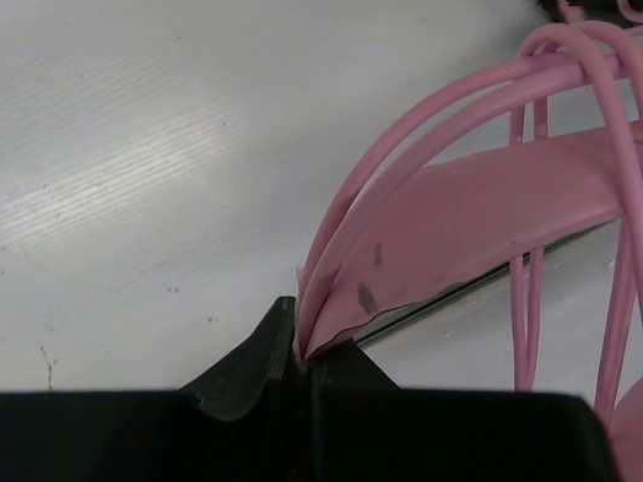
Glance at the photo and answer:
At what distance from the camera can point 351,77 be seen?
400mm

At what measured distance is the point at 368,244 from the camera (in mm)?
108

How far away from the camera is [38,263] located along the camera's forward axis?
1.262 ft

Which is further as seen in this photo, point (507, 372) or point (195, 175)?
point (507, 372)

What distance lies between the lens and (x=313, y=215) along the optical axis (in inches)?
16.35

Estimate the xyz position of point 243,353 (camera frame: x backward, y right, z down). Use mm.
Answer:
(-98, -16, 23)

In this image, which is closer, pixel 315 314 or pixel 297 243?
pixel 315 314

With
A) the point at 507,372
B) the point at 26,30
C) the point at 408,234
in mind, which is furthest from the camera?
the point at 507,372

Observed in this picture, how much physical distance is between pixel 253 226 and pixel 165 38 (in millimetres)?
159

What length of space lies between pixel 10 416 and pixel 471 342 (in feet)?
1.51

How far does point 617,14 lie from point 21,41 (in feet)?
1.45

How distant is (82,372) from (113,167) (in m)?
0.17

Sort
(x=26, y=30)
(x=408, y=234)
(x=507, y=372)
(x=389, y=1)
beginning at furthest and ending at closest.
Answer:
(x=507, y=372), (x=389, y=1), (x=26, y=30), (x=408, y=234)

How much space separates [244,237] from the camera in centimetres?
40.8

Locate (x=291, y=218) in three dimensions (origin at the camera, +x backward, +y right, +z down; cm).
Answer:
(-41.2, -2.5, -1.9)

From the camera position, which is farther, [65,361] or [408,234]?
[65,361]

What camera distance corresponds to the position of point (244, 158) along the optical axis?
15.64 inches

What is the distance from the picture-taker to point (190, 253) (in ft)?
1.32

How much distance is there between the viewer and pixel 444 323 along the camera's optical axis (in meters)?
0.45

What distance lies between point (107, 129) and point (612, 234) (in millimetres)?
463

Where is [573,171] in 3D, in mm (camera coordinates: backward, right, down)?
(-100, 53, -15)

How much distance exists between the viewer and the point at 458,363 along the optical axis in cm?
45.6

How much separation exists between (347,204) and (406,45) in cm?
33.2
